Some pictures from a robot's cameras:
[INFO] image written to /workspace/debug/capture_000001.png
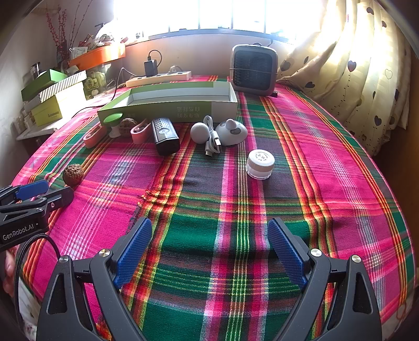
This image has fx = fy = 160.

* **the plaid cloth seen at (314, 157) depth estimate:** 182 mm
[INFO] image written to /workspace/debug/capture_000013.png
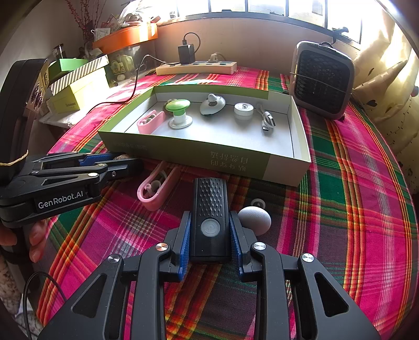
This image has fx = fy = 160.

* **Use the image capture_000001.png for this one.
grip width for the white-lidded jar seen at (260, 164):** 27 mm
